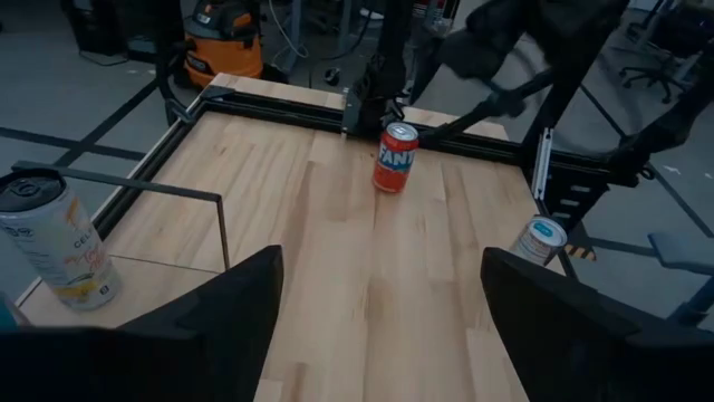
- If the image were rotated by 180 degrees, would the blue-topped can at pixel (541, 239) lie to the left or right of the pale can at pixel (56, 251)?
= left
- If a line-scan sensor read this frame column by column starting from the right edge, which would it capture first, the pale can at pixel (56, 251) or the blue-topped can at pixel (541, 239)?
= the blue-topped can
